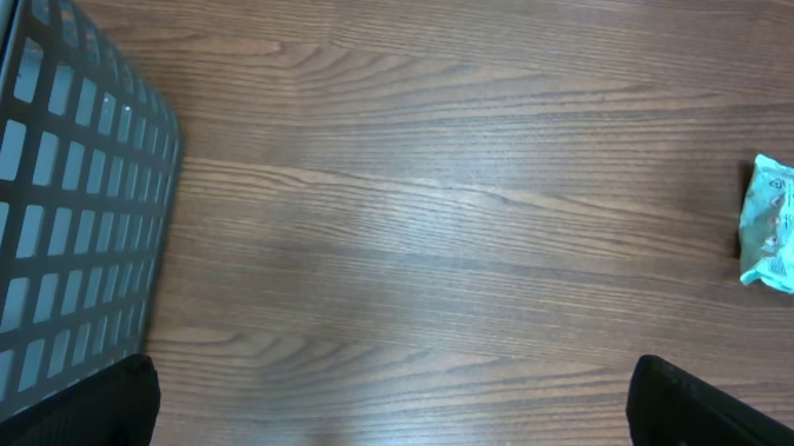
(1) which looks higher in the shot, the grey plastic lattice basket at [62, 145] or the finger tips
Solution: the grey plastic lattice basket at [62, 145]
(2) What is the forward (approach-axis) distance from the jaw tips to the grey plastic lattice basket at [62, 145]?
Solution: 6.0 in
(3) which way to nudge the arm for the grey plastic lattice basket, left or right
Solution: left
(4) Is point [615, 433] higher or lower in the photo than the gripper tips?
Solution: lower
